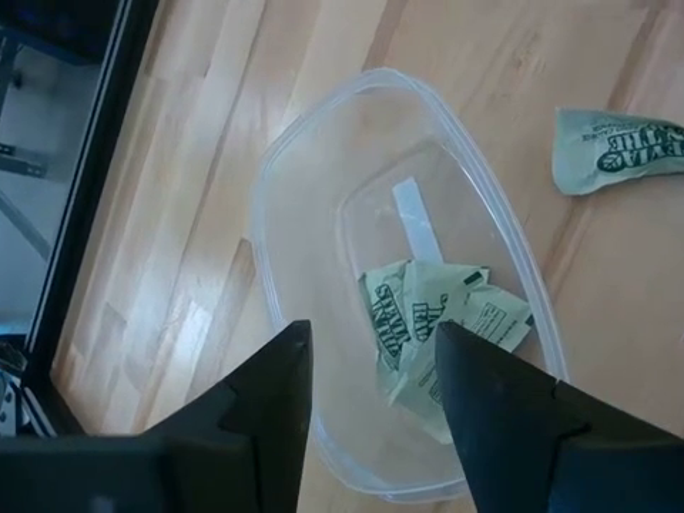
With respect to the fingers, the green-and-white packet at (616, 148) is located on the right.
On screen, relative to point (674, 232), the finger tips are lower.
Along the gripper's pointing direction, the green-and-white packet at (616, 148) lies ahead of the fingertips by 56 millimeters.
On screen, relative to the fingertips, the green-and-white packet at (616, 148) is higher.
